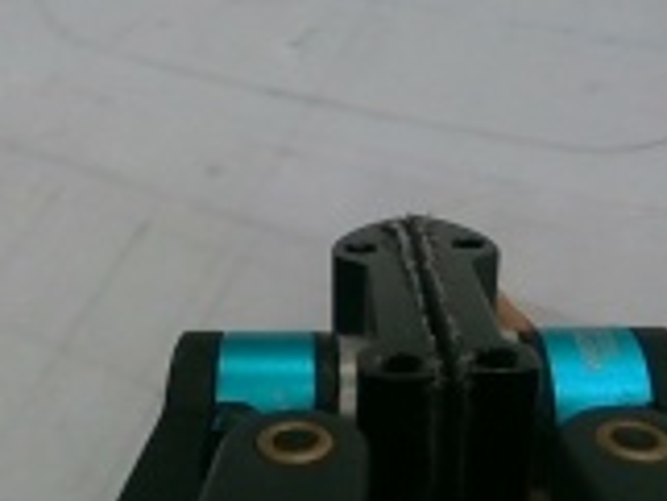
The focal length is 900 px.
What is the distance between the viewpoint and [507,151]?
13.8cm

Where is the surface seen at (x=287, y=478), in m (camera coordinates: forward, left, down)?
(0.065, 0.003, 0.017)

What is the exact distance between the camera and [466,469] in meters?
0.077

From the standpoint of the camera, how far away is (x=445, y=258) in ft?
0.310

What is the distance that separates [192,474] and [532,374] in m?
0.030

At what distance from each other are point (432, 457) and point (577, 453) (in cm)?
1.3

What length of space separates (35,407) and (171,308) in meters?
0.024

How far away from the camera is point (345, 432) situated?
0.231 ft

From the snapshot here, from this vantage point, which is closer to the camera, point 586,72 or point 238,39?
point 586,72

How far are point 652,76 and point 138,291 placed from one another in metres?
0.086

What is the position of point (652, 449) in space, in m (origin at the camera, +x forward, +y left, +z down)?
(0.070, -0.025, 0.015)

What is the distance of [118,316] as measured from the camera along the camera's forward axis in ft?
0.446

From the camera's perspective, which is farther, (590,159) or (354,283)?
(590,159)

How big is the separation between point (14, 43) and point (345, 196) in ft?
0.271

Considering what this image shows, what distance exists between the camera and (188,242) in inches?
5.56

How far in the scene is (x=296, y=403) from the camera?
0.268ft

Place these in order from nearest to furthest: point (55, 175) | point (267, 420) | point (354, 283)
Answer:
point (267, 420) → point (354, 283) → point (55, 175)

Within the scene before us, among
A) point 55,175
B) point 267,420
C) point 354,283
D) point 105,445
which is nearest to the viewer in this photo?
point 267,420

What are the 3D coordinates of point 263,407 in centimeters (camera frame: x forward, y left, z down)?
(8.2, 0.6, 1.4)

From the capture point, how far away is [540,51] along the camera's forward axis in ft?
0.484

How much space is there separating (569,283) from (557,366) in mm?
45

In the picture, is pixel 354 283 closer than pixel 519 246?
Yes

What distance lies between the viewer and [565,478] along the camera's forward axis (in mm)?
69
